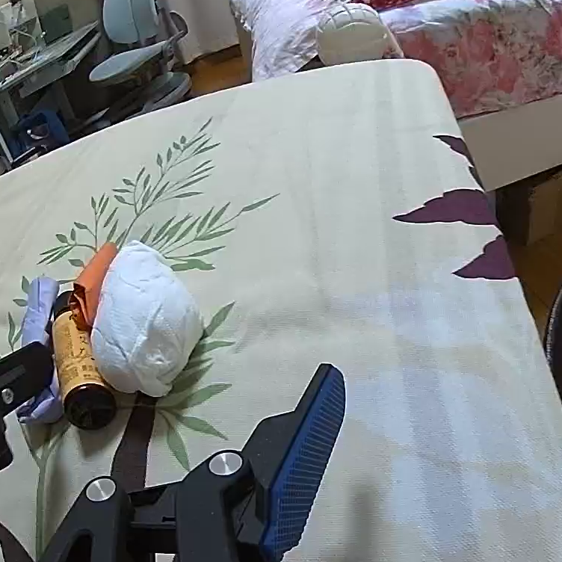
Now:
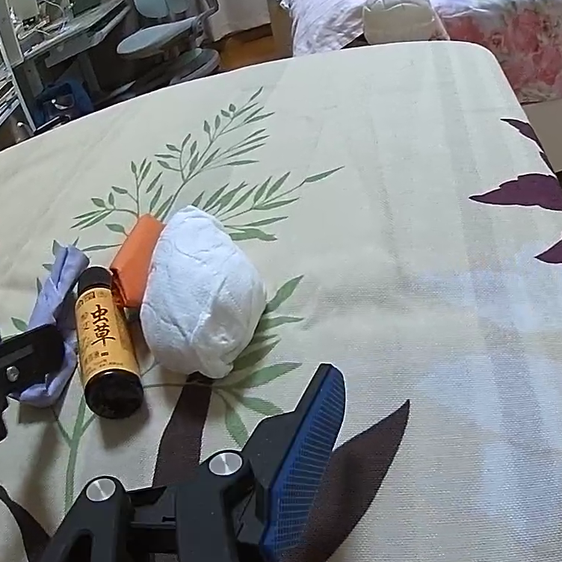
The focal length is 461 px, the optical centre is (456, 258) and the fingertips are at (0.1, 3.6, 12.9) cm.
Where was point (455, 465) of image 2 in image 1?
[368, 478]
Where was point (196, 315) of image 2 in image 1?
[134, 337]
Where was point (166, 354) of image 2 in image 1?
[110, 373]
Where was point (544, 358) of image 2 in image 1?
[456, 372]
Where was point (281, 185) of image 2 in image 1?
[222, 215]
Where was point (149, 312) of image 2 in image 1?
[97, 336]
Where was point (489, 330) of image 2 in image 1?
[403, 347]
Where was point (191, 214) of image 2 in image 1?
[136, 248]
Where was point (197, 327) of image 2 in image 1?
[135, 348]
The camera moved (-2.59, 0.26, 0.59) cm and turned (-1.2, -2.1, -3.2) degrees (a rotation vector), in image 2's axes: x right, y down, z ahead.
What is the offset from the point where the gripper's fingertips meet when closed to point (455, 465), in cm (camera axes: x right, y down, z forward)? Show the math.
Same point in image 1: (368, 478)
Lens distortion: too large to triangulate
Depth by eye ≈ 12.4 cm
Right of the camera ≈ 0.0 cm
Down from the camera ≈ 6.0 cm
Offset = (right, down, depth) - fingertips = (0.0, 6.0, 12.4) - (0.1, 3.6, 12.9) = (-0.1, 2.4, -0.5) cm
Would closing now pinch that exact spot? no
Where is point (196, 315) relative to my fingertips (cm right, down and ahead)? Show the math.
Same point in image 1: (134, 337)
Lens distortion: too large to triangulate
Depth by eye ≈ 12.3 cm
Right of the camera ≈ -7.9 cm
Down from the camera ≈ 1.7 cm
Offset = (right, down, depth) - fingertips = (-7.9, 1.7, 12.3) - (0.1, 3.6, 12.9) = (-8.0, -1.9, -0.6) cm
Would closing now pinch that exact spot? no
